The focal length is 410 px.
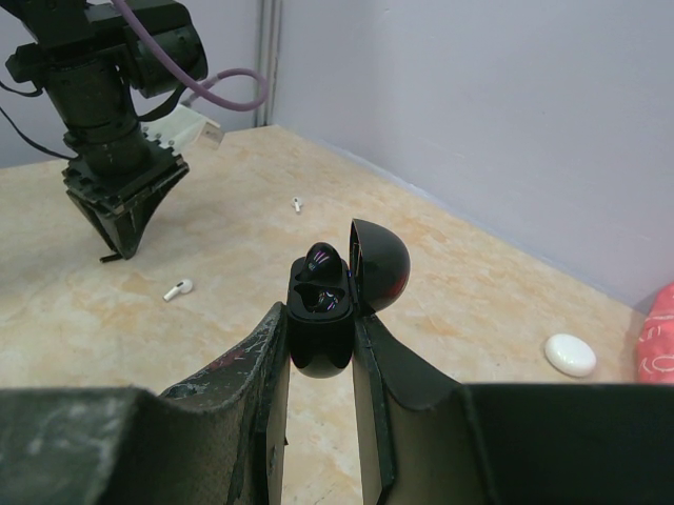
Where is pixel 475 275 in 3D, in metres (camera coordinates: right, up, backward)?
(0.180, -0.025, -0.535)

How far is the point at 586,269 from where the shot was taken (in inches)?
22.34

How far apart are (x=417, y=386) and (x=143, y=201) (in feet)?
1.309

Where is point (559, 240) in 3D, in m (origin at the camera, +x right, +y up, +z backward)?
(0.316, 0.022, -0.580)

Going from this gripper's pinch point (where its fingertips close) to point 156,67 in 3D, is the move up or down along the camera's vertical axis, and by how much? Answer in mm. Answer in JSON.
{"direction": "up", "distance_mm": 175}

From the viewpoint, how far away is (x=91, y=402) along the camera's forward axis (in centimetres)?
3.3

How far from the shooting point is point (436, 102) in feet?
2.118

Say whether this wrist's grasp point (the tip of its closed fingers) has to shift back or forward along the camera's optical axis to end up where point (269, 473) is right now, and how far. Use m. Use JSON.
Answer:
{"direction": "back", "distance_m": 0.064}

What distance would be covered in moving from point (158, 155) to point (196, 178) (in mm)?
232

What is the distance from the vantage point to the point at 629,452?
0.101ft

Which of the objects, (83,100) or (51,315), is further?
(51,315)

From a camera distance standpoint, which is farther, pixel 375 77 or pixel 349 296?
pixel 375 77

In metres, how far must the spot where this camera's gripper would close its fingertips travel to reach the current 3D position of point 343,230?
0.425

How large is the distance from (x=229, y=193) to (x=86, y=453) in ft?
1.970

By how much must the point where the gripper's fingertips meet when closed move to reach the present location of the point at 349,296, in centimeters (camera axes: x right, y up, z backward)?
(0.8, 0.7, 1.7)

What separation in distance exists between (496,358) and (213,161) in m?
0.523

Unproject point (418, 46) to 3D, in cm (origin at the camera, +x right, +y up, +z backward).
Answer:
(12.7, 32.4, -63.5)

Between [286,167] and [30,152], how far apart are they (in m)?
0.397

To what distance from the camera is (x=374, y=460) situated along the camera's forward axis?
0.259ft

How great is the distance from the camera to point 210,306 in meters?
0.411

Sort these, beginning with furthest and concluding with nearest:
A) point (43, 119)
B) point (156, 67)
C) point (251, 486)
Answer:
point (43, 119)
point (156, 67)
point (251, 486)

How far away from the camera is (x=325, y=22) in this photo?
74.0cm

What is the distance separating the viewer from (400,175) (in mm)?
737

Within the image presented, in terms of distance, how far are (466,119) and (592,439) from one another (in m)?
0.654

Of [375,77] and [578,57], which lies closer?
[578,57]

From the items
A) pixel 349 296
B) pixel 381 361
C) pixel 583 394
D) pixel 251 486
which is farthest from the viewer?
pixel 349 296

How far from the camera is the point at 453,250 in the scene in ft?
1.888
